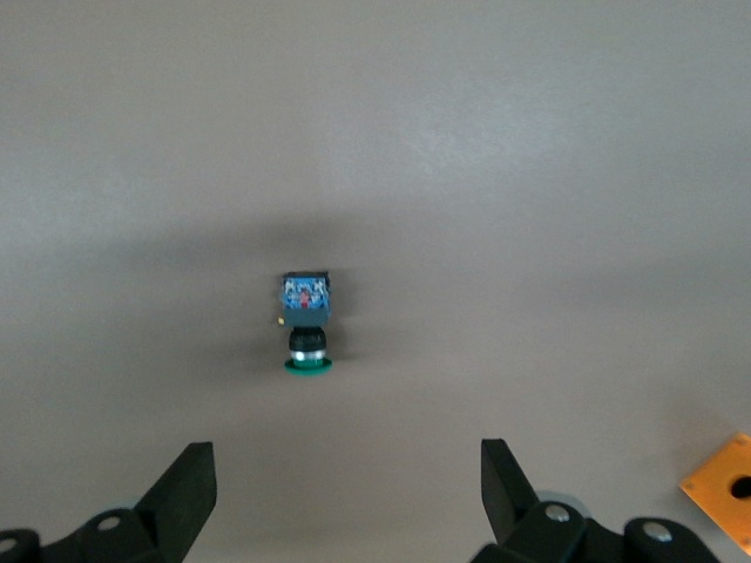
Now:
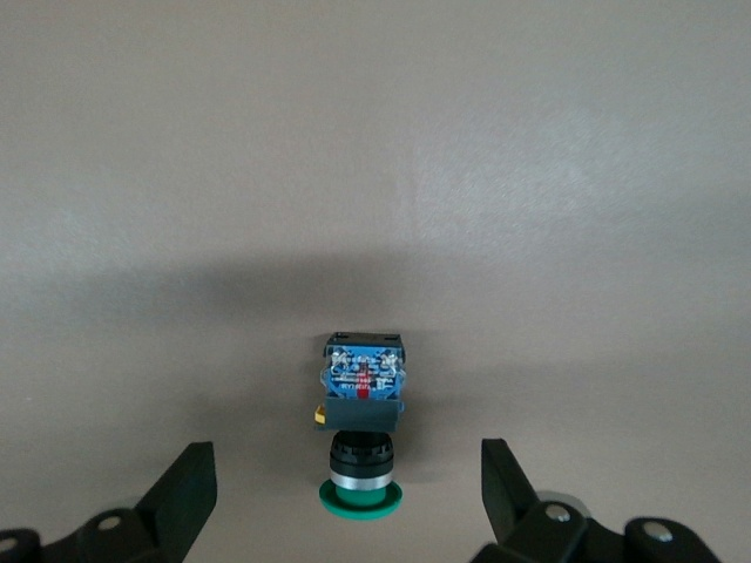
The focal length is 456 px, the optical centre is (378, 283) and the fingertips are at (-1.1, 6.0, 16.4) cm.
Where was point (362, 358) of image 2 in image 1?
[302, 285]
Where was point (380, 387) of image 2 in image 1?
[314, 301]
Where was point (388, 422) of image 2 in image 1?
[321, 321]
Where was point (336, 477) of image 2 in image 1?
[293, 353]
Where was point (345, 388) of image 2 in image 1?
[294, 303]
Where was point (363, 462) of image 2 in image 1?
[307, 343]
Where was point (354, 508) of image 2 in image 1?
[304, 368]
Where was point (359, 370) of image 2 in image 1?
[301, 291]
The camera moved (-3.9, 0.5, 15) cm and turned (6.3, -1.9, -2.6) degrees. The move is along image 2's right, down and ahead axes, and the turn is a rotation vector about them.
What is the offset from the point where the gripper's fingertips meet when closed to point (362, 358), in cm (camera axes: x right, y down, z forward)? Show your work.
Same point in image 1: (302, 285)
Lens distortion: small
With the camera's turn undone = (302, 285) rotated by (-6.3, 1.9, 2.6) degrees = (316, 332)
Parallax in x = 316 - 362 = -46 px
Pixels from centre = 316 - 378 = -62 px
Depth = (focal length * move right - pixels from centre * move ahead) / parallax = (456 * (-3.9) - (-62) * 15) / (-46) = (-1778.4 - (-930)) / (-46) = -848.4 / (-46) = 18.4 cm
Right of the camera = (x - centre x) * depth / focal length = (362 - 378) * 18.4 / 456 = -0.6 cm
Down from the camera = (y - centre y) * depth / focal length = (358 - 283) * 18.4 / 456 = 3.0 cm
Offset = (right, down, depth) - fingertips = (-0.6, 3.0, 18.4) - (-1.1, 6.0, 16.4) = (0.5, -3.0, 2.0) cm
Would the fingertips close on that exact spot? no
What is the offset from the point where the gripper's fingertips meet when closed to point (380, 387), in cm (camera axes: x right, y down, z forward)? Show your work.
Same point in image 1: (314, 301)
Lens distortion: small
With the camera's turn undone = (314, 301) rotated by (-6.3, 1.9, 2.6) degrees = (327, 349)
Parallax in x = 327 - 380 = -53 px
Pixels from centre = 327 - 378 = -51 px
Depth = (focal length * move right - pixels from centre * move ahead) / parallax = (456 * (-3.9) - (-51) * 15) / (-53) = (-1778.4 - (-765)) / (-53) = -1013.4 / (-53) = 19.1 cm
Right of the camera = (x - centre x) * depth / focal length = (380 - 378) * 19.1 / 456 = 0.1 cm
Down from the camera = (y - centre y) * depth / focal length = (387 - 283) * 19.1 / 456 = 4.4 cm
Offset = (right, down, depth) - fingertips = (0.1, 4.4, 19.1) - (-1.1, 6.0, 16.4) = (1.2, -1.6, 2.7) cm
Would the fingertips close on that exact spot? no
